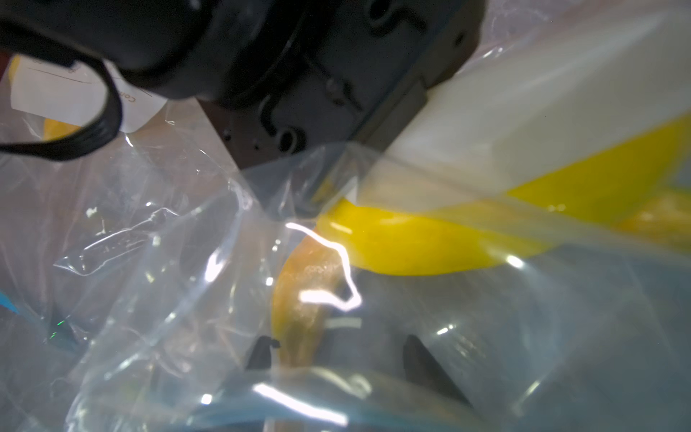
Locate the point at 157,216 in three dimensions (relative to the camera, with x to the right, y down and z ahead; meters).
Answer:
(-0.130, 0.004, 0.174)

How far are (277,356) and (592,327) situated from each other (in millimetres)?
137

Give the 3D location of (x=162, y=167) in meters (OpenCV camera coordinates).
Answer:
(-0.138, -0.032, 0.191)

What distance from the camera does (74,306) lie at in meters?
0.163

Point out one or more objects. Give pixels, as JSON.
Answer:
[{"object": "yellow banana", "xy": [411, 247]}]

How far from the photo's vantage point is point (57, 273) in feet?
0.578

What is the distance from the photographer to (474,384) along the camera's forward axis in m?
0.102

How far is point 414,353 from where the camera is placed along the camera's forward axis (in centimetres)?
8.4

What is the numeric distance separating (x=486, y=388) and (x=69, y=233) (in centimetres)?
29.0

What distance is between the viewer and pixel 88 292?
16.4 centimetres

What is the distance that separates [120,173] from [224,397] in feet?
0.703

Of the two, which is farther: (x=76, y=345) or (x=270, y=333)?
(x=76, y=345)

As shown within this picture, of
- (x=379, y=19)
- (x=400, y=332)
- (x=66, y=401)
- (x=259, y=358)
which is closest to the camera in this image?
(x=379, y=19)

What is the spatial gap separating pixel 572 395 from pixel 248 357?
0.406ft

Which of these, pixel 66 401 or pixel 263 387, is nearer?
pixel 263 387

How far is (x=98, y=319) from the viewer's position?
15.5 centimetres

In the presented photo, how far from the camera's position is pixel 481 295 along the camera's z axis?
0.113 meters

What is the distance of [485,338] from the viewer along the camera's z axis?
107 mm
